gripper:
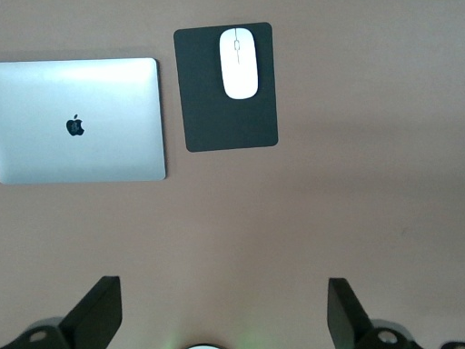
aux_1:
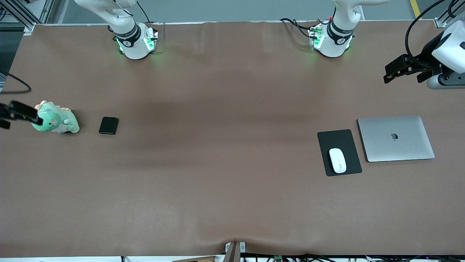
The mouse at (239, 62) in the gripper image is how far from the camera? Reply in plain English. The camera is 58.2 cm from the mouse at (239, 62) in the gripper image.
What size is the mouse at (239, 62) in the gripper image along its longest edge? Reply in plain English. Probably 11.4 cm.
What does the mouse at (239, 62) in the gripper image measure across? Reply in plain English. 6.0 cm wide.
